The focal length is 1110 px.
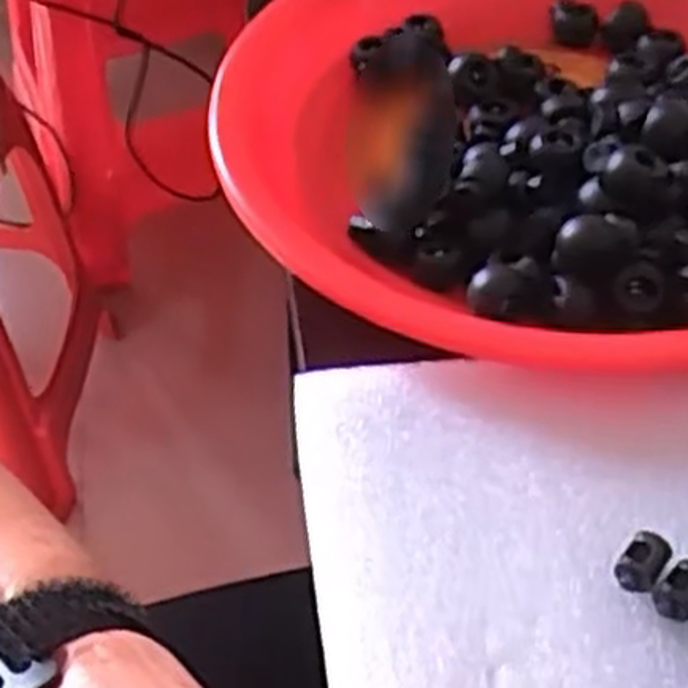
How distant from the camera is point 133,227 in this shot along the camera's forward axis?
132.0 cm

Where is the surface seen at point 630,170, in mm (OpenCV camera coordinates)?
(85, -52, 343)

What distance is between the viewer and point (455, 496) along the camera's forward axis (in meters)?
0.298

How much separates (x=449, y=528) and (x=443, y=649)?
32 mm

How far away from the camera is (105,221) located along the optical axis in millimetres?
1280

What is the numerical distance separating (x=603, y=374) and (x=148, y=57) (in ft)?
2.841

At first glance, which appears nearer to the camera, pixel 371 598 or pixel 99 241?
pixel 371 598

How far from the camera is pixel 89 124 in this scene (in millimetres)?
1198

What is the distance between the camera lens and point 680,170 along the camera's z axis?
1.144 feet

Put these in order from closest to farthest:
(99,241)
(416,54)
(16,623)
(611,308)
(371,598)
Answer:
(16,623) < (371,598) < (611,308) < (416,54) < (99,241)

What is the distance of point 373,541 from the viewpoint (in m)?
0.290

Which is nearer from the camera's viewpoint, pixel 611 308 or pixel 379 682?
pixel 379 682

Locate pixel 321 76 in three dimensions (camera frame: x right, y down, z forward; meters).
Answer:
(-0.009, -0.104, 0.428)

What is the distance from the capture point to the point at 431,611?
10.95 inches

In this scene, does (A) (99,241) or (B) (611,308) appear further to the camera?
(A) (99,241)

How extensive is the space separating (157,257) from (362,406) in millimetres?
1032

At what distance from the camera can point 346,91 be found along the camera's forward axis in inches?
16.64

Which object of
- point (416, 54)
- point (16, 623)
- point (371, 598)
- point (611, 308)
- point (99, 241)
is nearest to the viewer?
point (16, 623)

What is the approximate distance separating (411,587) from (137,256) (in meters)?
1.082

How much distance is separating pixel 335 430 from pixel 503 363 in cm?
5.1

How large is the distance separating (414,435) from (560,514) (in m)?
0.043

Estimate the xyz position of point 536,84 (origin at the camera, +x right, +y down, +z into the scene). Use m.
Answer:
(0.068, -0.093, 0.404)

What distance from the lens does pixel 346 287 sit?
32.8 centimetres
